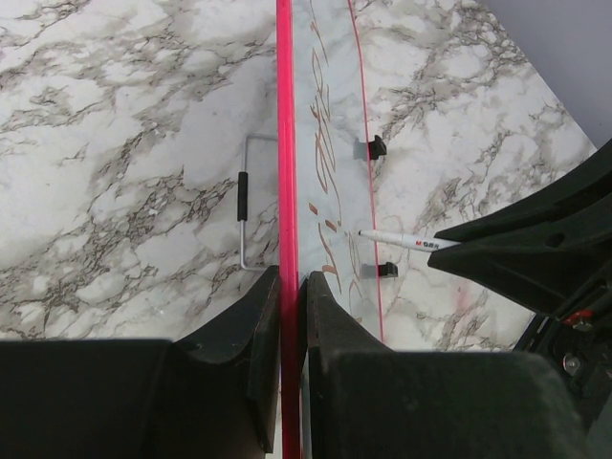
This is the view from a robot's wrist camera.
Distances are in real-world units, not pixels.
Calculate the distance from point (96, 19) to point (493, 85). No need to be exact.
Answer:
Approximately 55 centimetres
Calculate the distance from point (560, 145) to point (1, 276). No need to be exact.
Answer:
Approximately 76 centimetres
Calculate the distance from point (184, 177) to point (499, 231). No need to be exact.
Answer:
Approximately 30 centimetres
Estimate how far from the lens point (96, 19) is. No need to be exact.
Answer:
Approximately 39 centimetres
Need depth of point (184, 177) from the camera. No need to be exact.
Answer:
Approximately 38 centimetres
Point (179, 371) closer than point (1, 276)? Write 1 for yes and 0 for no.
Answer:
1
